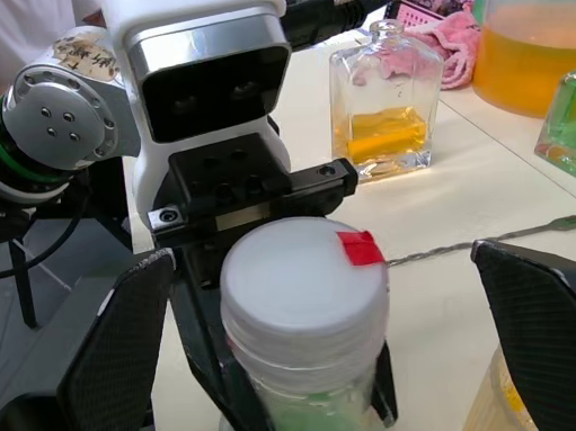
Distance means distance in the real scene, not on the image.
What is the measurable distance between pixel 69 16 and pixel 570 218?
1090 millimetres

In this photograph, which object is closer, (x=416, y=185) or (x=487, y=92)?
(x=416, y=185)

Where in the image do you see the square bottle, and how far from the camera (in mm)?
(386, 100), 408 mm

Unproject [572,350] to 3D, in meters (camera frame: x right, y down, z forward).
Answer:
(0.045, 0.021, 0.070)

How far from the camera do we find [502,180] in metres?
0.433

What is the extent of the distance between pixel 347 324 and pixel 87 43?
0.202 m

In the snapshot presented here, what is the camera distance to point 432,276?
0.337 m

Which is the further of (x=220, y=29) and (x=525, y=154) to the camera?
(x=525, y=154)

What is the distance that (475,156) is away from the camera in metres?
0.466

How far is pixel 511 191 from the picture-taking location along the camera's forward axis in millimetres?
418

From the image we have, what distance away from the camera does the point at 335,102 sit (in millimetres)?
420

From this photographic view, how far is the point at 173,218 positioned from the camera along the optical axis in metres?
0.141

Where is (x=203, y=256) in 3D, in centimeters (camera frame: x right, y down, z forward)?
(-2.9, 1.4, 14.9)

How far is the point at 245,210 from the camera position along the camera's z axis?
5.61 inches

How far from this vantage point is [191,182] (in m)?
0.143

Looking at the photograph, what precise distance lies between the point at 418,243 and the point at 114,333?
330 millimetres

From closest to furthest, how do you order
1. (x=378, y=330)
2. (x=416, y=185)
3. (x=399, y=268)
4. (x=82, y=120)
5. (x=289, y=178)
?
1. (x=378, y=330)
2. (x=289, y=178)
3. (x=82, y=120)
4. (x=399, y=268)
5. (x=416, y=185)

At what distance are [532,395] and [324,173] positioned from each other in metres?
0.096

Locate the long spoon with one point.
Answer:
(490, 240)
